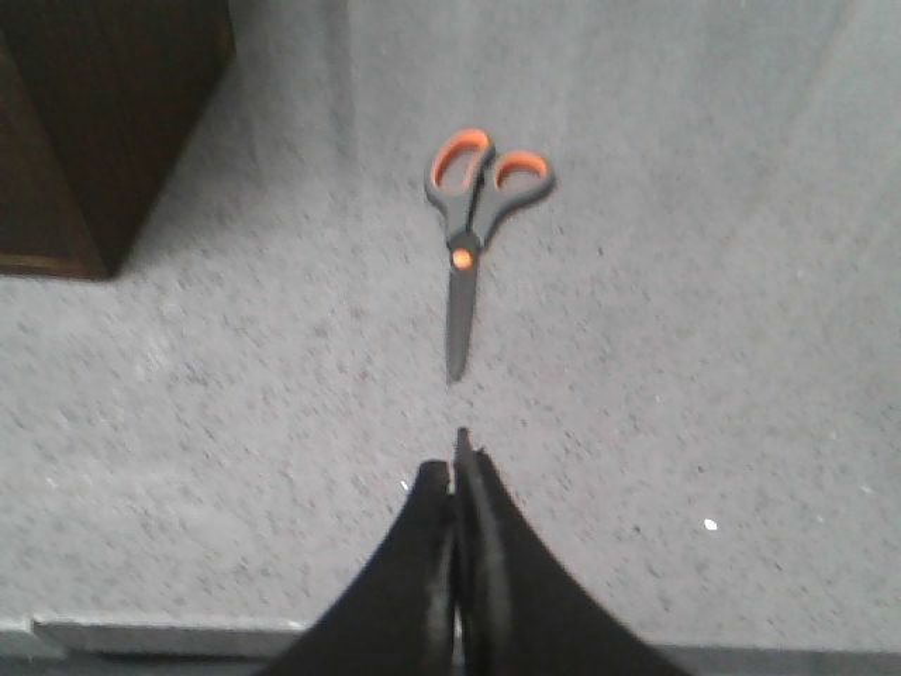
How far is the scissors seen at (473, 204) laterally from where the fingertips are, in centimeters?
Right by 1 cm.
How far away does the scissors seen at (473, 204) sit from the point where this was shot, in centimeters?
42 cm.
